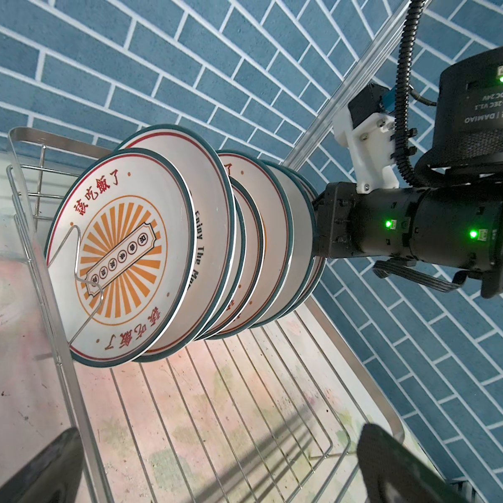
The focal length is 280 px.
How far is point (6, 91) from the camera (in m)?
0.364
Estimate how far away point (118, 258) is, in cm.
25.9
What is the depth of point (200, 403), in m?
0.321
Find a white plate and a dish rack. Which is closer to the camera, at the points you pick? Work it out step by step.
White plate: pixel (128, 203), depth ~ 26.5 cm
Dish rack: pixel (237, 420), depth ~ 33.5 cm
Comparison: 26.5 < 33.5
Closer to the camera: white plate
